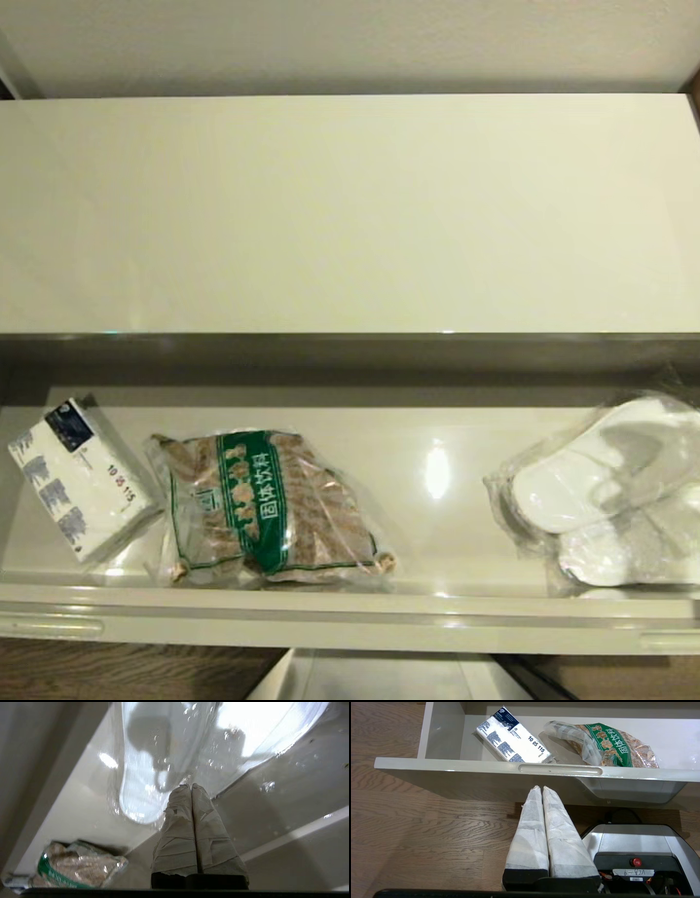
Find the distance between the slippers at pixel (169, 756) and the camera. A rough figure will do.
264 mm
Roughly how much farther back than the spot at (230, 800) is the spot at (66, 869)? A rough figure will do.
122 mm
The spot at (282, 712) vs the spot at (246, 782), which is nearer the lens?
the spot at (282, 712)
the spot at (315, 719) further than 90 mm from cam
yep
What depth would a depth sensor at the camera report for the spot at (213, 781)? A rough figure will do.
296 mm
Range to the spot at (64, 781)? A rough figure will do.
337 mm
